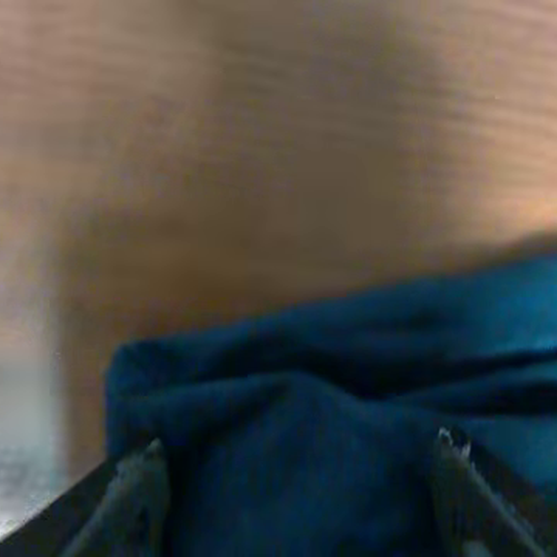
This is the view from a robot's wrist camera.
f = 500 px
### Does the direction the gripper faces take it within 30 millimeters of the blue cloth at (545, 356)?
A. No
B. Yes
A

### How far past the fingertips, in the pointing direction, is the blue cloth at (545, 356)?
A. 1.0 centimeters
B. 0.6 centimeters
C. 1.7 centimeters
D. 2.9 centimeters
D

